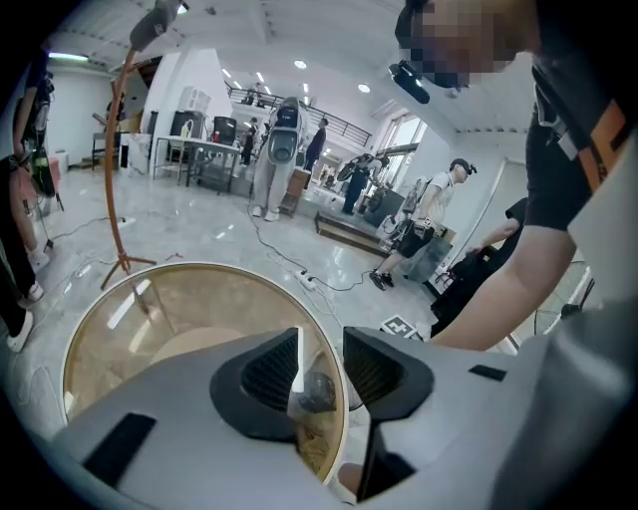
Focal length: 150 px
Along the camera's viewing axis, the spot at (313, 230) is 227.1 cm out.
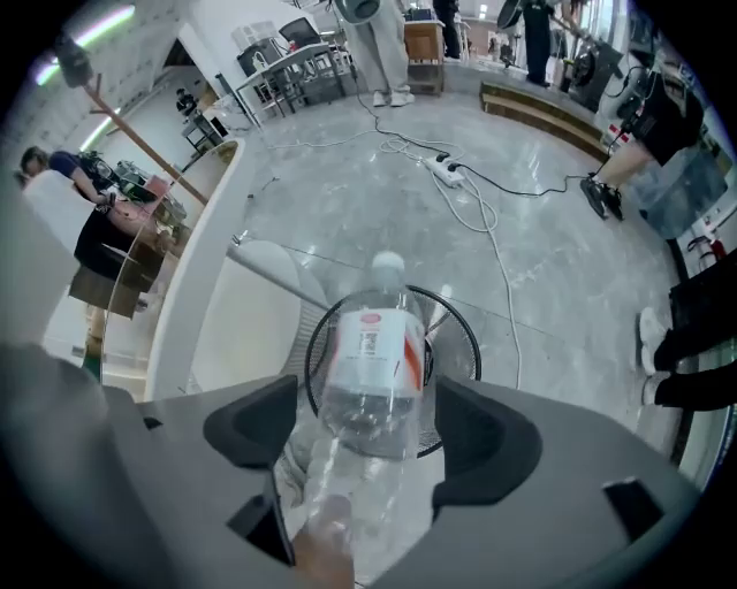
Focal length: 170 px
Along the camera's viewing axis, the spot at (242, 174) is 12.6 cm out.
